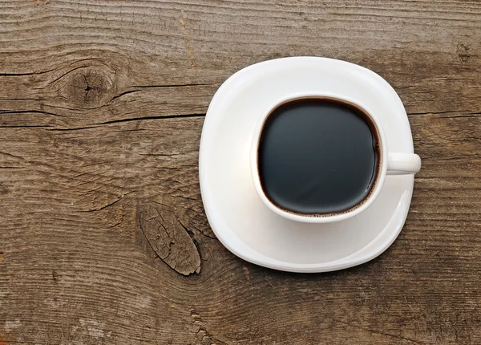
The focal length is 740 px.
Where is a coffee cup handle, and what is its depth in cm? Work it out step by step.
Location: (402, 164)
Endpoints: (387, 164), (420, 163)
Size in the image = sqrt((420 - 387)^2 + (164 - 163)^2) = 33 px
Real size: about 2.2 cm
Distance from the camera = focal length * real size / size in the image = 740 * 2.2 / 33 = 49.3 cm
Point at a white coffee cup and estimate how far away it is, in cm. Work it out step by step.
Location: (383, 164)
Endpoints: (250, 160), (420, 164)
Size in the image = sqrt((420 - 250)^2 + (164 - 160)^2) = 170 px
Real size: about 11.1 cm
Distance from the camera = focal length * real size / size in the image = 740 * 11.1 / 170 = 48.3 cm
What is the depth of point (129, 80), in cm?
56.8
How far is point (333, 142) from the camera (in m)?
0.502
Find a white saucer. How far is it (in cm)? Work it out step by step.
Location: (237, 180)
Endpoints: (264, 62), (327, 270)
Size in the image = sqrt((327 - 264)^2 + (270 - 62)^2) = 217 px
Real size: about 15.6 cm
Distance from the camera = focal length * real size / size in the image = 740 * 15.6 / 217 = 53.2 cm
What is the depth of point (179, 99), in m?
0.567
